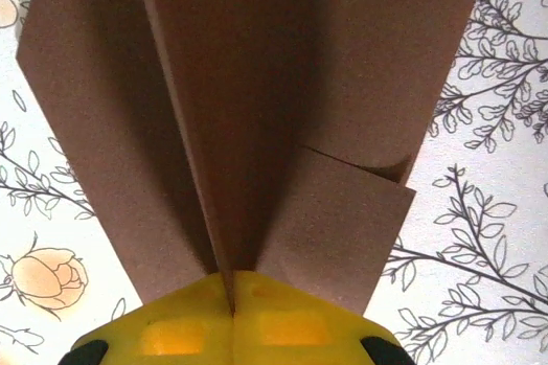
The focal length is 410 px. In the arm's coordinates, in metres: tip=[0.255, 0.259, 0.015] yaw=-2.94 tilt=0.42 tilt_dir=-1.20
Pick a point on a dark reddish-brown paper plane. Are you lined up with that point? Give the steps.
Dark reddish-brown paper plane: pixel (256, 44)
Going straight down, the gripper lands at: (233, 287)
Gap right in the image ~ 0.006 m
Gap up in the image ~ 0.056 m
Image right, in the arm's axes = (cos(yaw), sin(yaw)) = (cos(-2.94), sin(-2.94)) = (-0.980, -0.200)
Image up, in the arm's axes = (-sin(yaw), cos(yaw)) = (0.200, -0.980)
Move = gap right * image right + gap up * image up = 0.006 * (-0.980, -0.200) + 0.056 * (0.200, -0.980) = (0.005, -0.056) m
New position = tip + move = (0.255, 0.259) + (0.005, -0.056) = (0.260, 0.203) m
Length of the move = sqrt(0.005**2 + (-0.056)**2) = 0.056 m
Lined up (within 0.02 m)? 0.056 >= 0.02, so no
